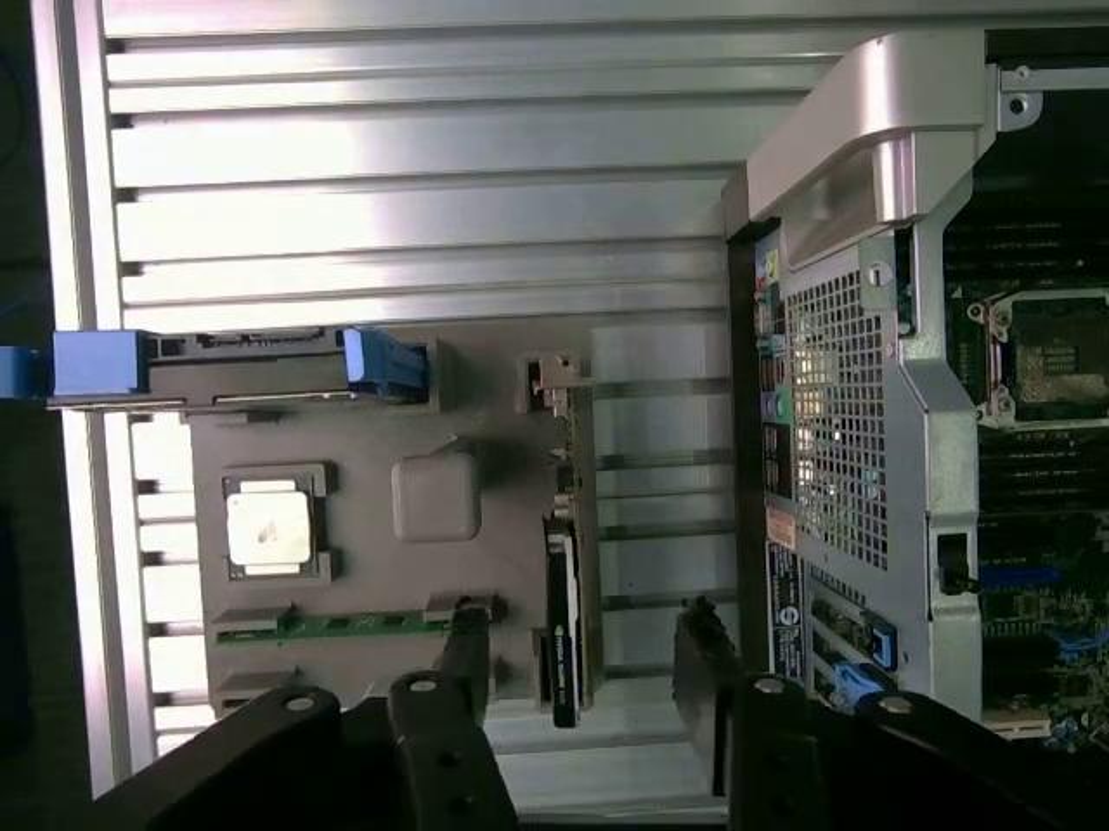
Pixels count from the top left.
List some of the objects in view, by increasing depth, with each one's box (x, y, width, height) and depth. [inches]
- silver computer case: [724, 29, 278, 689]; 11.0 in
- green RAM stick: [217, 611, 232, 33]; 14.0 in
- computer motherboard: [944, 194, 165, 557]; 14.4 in

